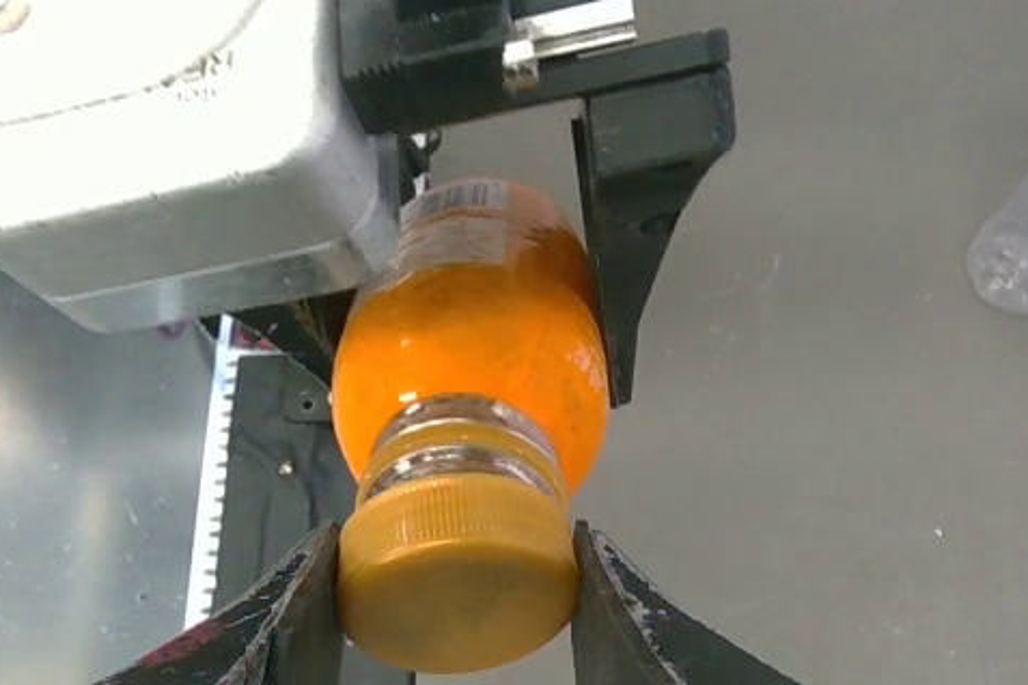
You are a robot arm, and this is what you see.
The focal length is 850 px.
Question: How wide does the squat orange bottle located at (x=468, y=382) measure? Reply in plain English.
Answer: The squat orange bottle located at (x=468, y=382) is roughly 58 mm across.

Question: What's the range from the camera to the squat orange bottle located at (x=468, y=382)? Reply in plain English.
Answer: Seen from the camera, the squat orange bottle located at (x=468, y=382) lies at a depth of 168 mm.

